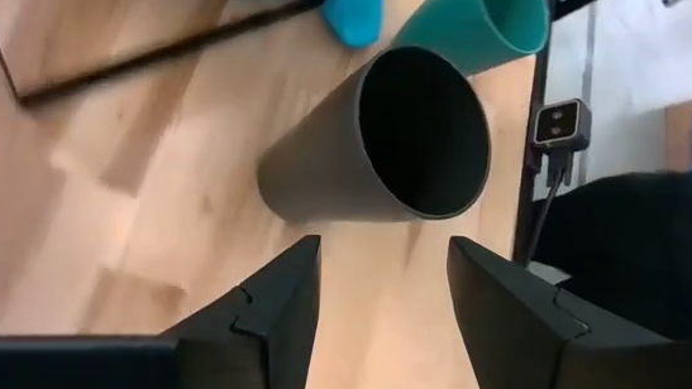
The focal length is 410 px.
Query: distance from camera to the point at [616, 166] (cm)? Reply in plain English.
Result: The range from the camera to the point at [616, 166] is 219.2 cm.
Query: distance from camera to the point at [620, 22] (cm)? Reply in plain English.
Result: The range from the camera to the point at [620, 22] is 247.0 cm.
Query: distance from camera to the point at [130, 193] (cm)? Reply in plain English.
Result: The range from the camera to the point at [130, 193] is 23.3 cm.
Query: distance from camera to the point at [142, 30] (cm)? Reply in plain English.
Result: The range from the camera to the point at [142, 30] is 24.4 cm.
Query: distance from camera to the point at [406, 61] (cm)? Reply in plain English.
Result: The range from the camera to the point at [406, 61] is 18.6 cm.
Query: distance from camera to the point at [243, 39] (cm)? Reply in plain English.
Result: The range from the camera to the point at [243, 39] is 27.2 cm.
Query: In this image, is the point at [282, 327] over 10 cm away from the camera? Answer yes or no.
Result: No
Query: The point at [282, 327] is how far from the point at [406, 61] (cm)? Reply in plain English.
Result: Measured point to point, the point at [406, 61] and the point at [282, 327] are 15.0 cm apart.
